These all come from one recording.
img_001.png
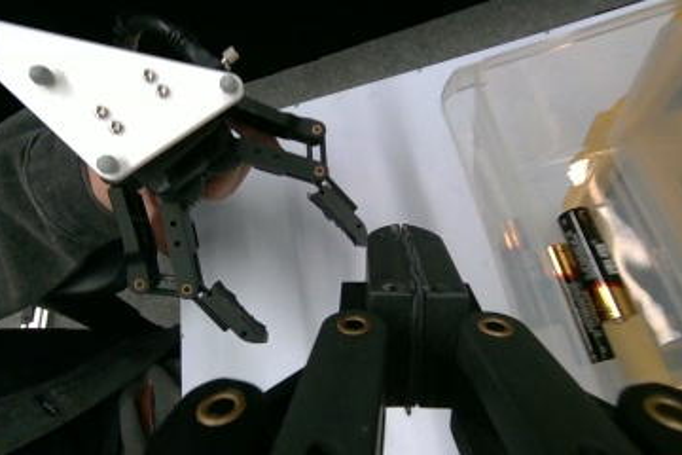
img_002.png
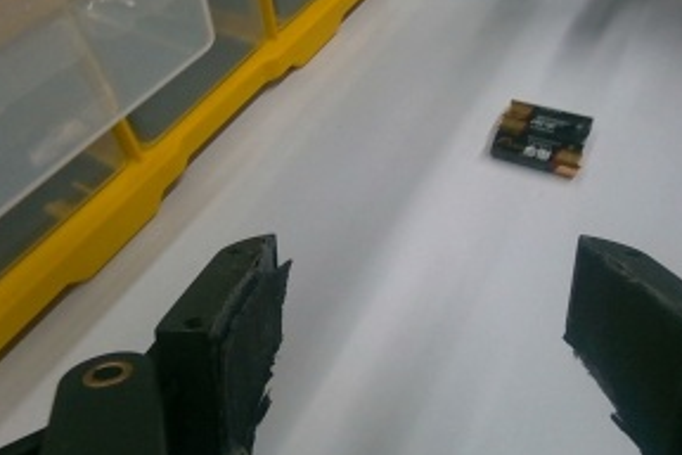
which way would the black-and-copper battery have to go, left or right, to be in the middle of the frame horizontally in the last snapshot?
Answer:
left
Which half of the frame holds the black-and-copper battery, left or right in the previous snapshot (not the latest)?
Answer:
right
